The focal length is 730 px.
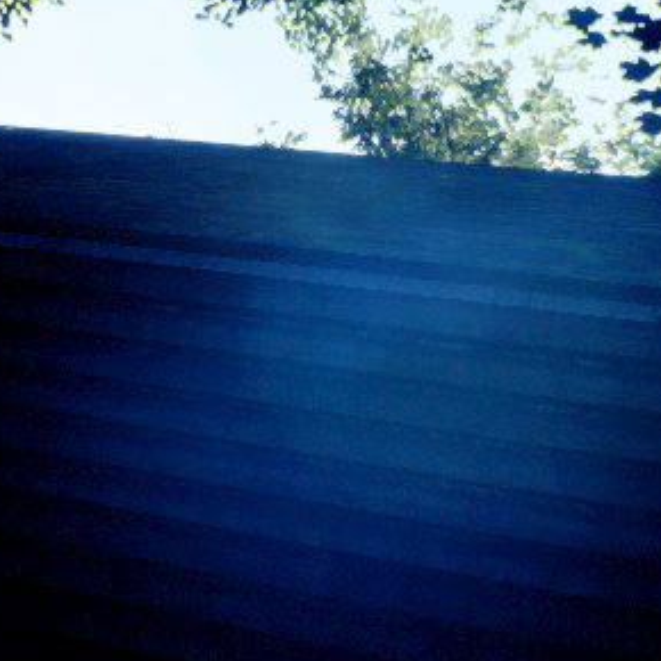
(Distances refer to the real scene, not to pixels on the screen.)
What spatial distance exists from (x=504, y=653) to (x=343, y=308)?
6.23ft

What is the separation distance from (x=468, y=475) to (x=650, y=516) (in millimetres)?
906

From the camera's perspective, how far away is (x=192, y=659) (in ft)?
13.7

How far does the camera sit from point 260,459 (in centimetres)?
415

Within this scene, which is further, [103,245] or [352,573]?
[352,573]

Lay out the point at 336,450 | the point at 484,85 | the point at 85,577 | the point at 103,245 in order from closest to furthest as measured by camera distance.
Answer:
1. the point at 103,245
2. the point at 336,450
3. the point at 85,577
4. the point at 484,85

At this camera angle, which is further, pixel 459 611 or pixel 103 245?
pixel 459 611

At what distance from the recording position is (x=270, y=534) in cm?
411

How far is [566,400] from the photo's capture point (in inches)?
150

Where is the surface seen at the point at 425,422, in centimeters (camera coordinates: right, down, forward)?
(51, 48, 397)

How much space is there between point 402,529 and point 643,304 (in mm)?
1916

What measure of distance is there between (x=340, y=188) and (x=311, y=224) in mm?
1862

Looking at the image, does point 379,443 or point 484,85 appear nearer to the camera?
point 379,443

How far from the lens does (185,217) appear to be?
3337 mm

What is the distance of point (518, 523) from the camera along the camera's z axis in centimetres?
383

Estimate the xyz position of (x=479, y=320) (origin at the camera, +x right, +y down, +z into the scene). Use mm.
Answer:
(809, -65, 3937)

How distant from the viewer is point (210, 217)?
3.39 metres

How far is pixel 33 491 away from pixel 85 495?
0.33m

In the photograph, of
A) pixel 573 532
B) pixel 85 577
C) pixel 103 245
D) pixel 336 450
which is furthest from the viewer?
pixel 85 577

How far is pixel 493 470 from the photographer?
3.87m

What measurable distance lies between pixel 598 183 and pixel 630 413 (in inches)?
174

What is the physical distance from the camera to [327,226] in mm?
3341

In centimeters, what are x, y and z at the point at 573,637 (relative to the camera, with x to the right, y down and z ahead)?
(119, 147, 375)
